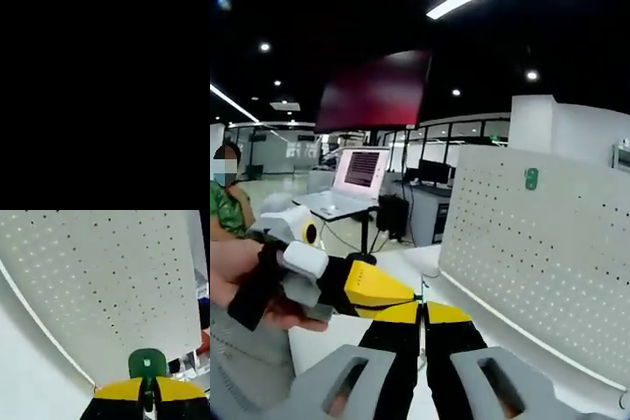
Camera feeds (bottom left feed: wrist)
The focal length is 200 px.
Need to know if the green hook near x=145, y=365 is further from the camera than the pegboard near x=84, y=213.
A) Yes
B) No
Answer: B)
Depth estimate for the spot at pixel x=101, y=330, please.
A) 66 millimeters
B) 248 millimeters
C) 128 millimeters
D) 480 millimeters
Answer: D)
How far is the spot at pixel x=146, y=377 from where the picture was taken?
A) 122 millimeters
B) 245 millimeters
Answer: A)
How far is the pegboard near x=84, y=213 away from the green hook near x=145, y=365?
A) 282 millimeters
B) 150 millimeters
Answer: A)
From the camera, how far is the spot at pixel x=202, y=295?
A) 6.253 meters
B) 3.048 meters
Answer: B)
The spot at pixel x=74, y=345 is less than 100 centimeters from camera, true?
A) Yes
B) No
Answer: A)
